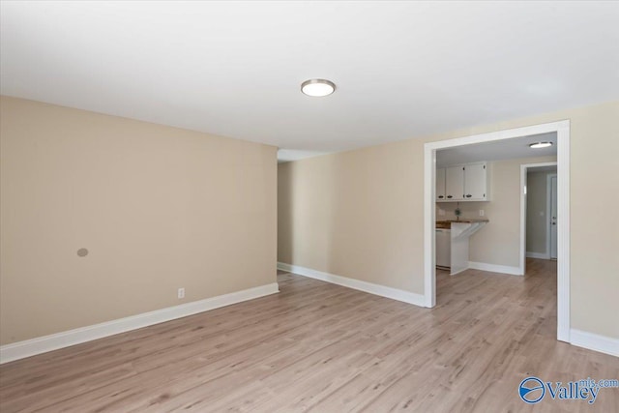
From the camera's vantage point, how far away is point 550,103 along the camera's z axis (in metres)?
2.75

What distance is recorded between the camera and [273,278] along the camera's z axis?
4695 mm

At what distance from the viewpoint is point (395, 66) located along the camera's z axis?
2061mm

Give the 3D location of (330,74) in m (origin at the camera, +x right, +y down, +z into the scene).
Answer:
(0.15, -0.98, 2.19)

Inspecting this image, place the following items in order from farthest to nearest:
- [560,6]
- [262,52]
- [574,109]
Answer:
[574,109]
[262,52]
[560,6]

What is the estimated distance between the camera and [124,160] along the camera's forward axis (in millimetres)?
3248

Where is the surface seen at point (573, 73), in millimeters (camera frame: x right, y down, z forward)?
(1938, -974, 2174)

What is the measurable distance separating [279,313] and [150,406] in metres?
1.88

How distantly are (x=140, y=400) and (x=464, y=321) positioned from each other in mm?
3313

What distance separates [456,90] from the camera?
97.5 inches

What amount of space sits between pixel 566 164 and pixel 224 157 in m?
3.91

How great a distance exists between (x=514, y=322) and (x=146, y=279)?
4276mm

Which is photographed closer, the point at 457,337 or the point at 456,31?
the point at 456,31

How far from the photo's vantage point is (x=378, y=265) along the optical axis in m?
4.58

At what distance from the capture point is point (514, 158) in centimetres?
583

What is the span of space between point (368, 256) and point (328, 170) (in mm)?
1708

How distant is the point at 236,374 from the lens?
94.0 inches

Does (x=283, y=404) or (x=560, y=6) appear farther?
(x=283, y=404)

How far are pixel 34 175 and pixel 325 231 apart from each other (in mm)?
4014

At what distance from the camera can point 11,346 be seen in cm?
260

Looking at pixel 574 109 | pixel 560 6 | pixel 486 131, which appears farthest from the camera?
pixel 486 131

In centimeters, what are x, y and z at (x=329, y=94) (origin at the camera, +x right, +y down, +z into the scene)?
(17, -96, 253)

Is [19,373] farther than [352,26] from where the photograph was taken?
Yes
